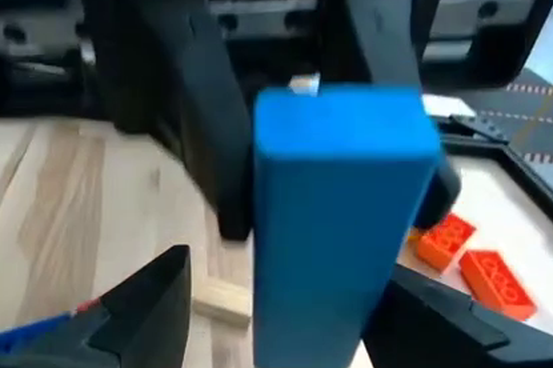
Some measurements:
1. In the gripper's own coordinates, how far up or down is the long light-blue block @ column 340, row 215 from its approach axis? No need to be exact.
28 mm up relative to the gripper axis.
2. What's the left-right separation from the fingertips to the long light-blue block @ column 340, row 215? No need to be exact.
6 mm right or so.
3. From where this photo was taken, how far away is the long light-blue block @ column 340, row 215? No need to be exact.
Roughly 67 mm.
